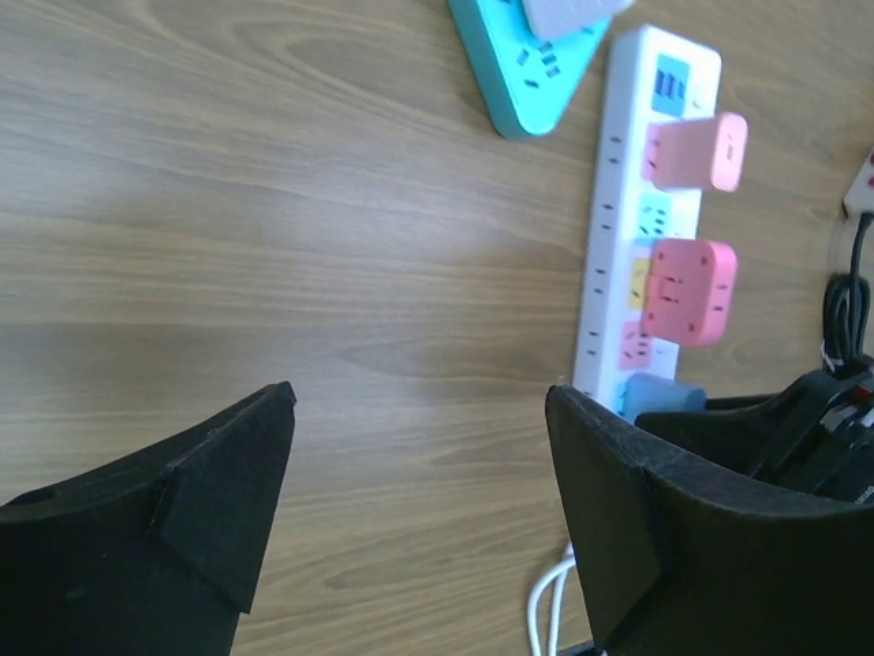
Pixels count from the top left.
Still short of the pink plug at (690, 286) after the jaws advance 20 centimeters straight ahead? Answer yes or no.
No
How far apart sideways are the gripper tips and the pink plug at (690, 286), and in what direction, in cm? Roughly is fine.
16 centimeters to the right
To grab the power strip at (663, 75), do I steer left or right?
Right
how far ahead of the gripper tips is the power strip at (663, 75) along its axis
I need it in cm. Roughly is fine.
24 centimeters
